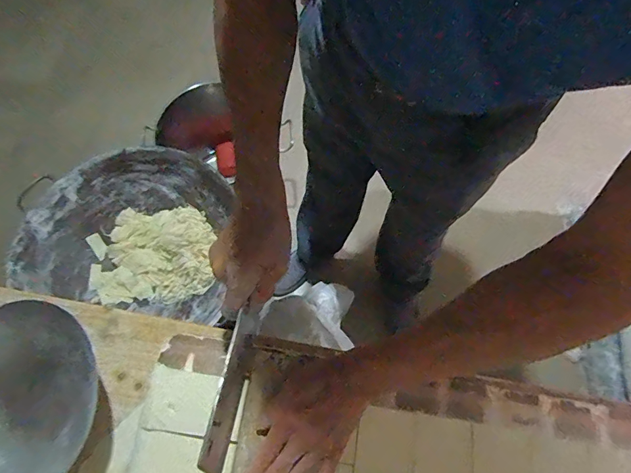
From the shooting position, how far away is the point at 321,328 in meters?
0.828

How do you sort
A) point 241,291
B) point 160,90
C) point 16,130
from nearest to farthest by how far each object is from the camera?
point 241,291 → point 16,130 → point 160,90

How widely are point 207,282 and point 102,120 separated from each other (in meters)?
0.467

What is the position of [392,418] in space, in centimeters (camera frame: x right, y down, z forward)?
(9.1, 22.1, 49.7)

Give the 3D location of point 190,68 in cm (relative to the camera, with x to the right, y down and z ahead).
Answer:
(-33.7, -45.3, 106.8)

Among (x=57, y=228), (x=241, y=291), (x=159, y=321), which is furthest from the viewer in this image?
(x=57, y=228)

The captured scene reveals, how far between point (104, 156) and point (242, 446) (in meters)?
0.775

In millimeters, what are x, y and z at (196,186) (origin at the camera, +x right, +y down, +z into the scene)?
(-297, -123, 981)

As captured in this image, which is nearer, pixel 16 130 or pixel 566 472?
pixel 566 472

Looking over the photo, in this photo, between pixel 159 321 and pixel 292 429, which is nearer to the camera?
pixel 292 429

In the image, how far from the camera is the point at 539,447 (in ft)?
1.715

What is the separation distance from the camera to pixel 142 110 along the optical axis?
40.06 inches

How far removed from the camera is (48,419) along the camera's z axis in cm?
48.4

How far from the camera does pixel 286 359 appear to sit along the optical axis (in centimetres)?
50.0

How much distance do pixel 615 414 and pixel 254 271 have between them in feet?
1.679

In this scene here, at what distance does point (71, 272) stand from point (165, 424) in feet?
1.997

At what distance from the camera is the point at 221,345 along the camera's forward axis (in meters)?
0.541

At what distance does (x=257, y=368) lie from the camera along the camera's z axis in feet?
1.607

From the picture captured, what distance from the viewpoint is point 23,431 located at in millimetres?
477

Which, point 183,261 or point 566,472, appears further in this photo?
point 183,261

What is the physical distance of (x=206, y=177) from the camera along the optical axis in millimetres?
977

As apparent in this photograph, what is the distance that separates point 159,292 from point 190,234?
0.163 metres

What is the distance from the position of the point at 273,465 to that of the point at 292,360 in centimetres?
11.5
